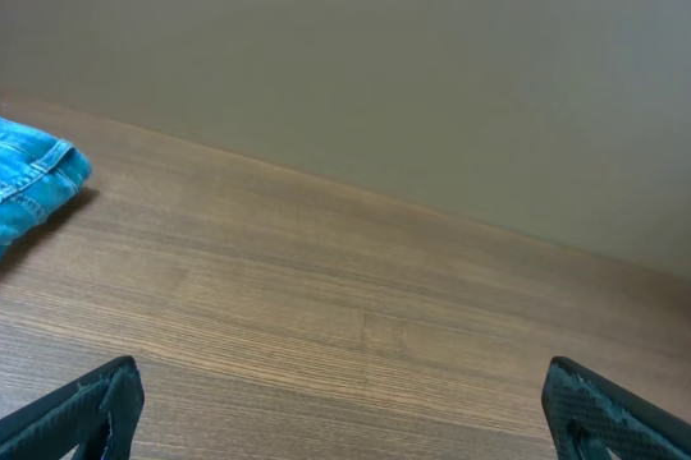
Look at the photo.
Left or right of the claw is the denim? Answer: left
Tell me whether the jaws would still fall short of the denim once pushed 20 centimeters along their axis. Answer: yes
